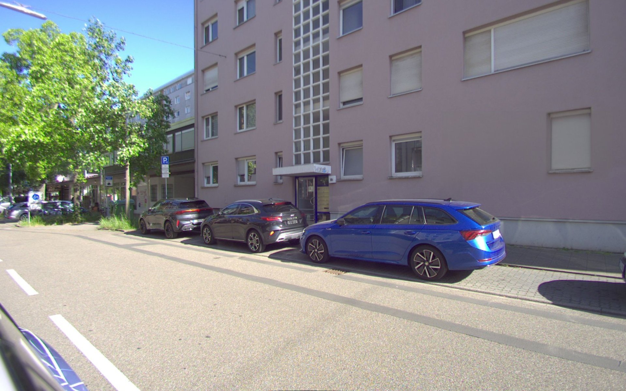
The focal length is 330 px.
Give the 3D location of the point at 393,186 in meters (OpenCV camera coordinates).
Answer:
(2.95, -0.26, 11.20)

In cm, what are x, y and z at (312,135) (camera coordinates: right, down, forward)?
(17, -244, 1385)

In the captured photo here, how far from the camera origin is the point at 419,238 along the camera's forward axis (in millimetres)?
6087

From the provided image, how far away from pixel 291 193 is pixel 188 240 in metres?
4.65

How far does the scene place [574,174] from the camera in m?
7.97

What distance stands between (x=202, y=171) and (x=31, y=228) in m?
11.0

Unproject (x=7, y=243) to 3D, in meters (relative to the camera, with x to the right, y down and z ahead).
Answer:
(-11.31, 1.80, 12.22)

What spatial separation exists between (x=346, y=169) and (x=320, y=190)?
1.47 m

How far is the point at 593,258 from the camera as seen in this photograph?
7035 mm

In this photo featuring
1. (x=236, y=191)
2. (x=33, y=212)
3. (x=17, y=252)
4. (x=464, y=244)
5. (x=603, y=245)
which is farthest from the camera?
(x=33, y=212)

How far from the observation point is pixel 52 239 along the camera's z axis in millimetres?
13473

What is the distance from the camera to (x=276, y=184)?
15.1 meters

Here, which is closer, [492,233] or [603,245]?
[492,233]

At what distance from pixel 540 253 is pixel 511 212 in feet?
4.78

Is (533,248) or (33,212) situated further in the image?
(33,212)

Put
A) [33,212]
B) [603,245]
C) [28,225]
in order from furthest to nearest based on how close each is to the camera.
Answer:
[33,212]
[28,225]
[603,245]

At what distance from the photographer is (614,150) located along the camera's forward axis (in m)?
7.51

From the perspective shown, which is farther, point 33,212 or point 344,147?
point 33,212

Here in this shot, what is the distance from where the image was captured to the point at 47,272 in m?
7.00

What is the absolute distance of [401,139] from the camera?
440 inches

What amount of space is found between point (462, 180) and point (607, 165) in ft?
10.5

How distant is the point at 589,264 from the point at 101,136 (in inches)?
797

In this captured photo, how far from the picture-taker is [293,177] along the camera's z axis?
14.5 meters
